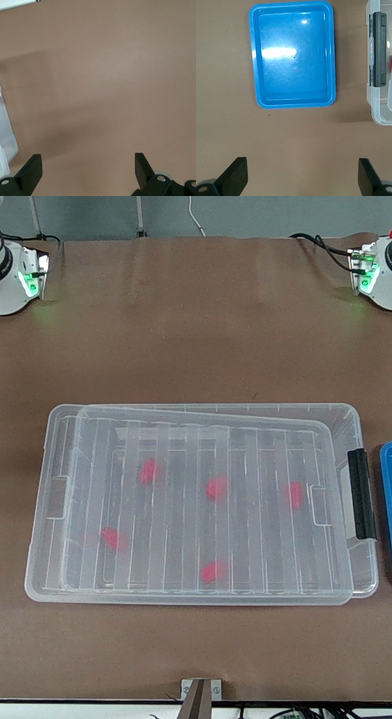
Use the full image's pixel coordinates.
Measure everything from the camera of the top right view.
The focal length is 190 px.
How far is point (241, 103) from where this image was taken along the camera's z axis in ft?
2.243

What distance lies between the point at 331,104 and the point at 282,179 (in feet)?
1.114

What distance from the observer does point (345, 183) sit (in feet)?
2.257

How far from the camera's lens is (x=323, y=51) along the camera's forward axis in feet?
2.028

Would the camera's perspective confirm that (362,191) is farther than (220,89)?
No

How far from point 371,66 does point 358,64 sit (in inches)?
6.41

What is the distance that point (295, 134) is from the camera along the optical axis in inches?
26.72

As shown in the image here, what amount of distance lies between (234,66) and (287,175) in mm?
432

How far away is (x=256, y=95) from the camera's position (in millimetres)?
648

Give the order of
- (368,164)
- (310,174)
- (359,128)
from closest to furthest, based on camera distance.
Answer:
(368,164), (359,128), (310,174)

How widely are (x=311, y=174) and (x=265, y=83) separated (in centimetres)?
37.2

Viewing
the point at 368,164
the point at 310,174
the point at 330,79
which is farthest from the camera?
the point at 310,174

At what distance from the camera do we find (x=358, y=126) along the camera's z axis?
0.646m

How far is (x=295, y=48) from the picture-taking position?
0.628 metres

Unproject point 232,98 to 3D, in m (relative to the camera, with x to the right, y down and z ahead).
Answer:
(-0.211, 0.002, 0.684)

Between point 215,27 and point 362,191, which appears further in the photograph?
point 215,27

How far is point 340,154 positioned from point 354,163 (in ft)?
0.197

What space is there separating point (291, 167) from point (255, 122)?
0.213 meters

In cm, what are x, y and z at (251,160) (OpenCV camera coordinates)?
(-15.6, 22.9, 71.6)

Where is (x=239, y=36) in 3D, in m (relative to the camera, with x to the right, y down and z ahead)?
(-0.180, -0.204, 0.645)

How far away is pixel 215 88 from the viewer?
2.249 ft

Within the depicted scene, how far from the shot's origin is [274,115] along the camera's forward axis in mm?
676

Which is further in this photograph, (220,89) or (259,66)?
(220,89)
